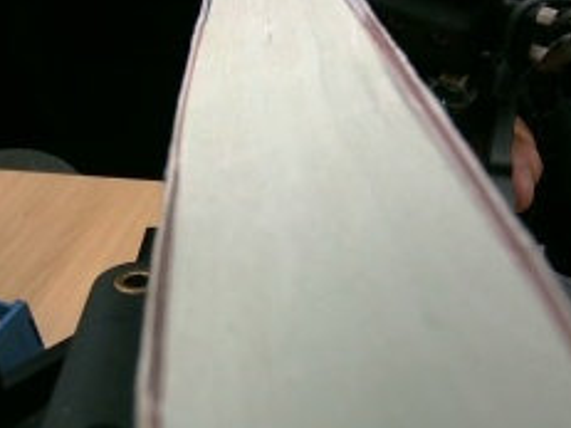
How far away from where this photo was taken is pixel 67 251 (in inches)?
18.66

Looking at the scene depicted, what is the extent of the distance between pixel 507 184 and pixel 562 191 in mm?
156

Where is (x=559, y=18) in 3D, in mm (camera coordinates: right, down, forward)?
(90, -64, 183)

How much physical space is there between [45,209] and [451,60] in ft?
1.453

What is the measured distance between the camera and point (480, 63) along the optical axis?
21.0 cm

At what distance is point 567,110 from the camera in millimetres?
324

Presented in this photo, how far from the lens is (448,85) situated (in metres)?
0.219

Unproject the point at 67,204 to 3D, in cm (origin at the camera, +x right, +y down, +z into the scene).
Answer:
(-22.2, -1.0, 53.1)

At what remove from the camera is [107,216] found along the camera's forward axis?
1.697 ft

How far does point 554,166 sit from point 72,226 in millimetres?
406

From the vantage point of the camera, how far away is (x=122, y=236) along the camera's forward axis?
493mm

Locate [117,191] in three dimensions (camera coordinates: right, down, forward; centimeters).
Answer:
(-17.7, -2.3, 55.1)

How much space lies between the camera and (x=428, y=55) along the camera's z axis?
0.706ft

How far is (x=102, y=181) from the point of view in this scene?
0.564 metres

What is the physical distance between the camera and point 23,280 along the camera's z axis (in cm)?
44.4

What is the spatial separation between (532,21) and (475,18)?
19 millimetres
